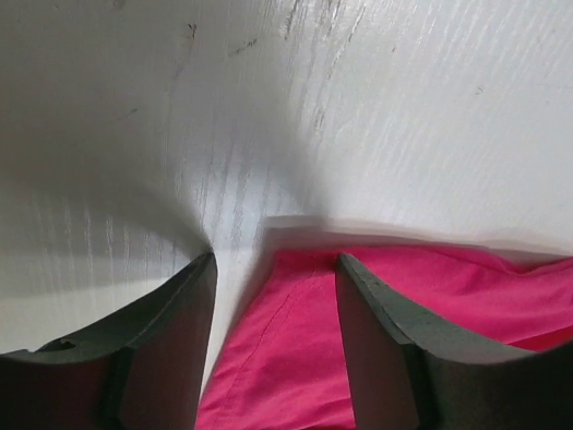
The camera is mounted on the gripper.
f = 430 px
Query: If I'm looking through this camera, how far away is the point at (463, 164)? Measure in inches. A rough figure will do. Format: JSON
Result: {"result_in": 6}
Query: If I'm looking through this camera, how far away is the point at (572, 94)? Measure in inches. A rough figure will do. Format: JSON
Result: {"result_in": 6}
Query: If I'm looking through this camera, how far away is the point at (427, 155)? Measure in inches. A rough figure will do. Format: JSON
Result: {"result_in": 6}
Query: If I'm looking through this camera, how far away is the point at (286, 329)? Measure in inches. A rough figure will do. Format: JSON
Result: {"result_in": 7}
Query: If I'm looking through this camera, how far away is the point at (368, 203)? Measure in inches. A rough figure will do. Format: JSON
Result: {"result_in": 6}
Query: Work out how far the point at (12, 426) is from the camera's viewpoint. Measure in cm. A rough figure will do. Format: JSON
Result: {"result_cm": 4}
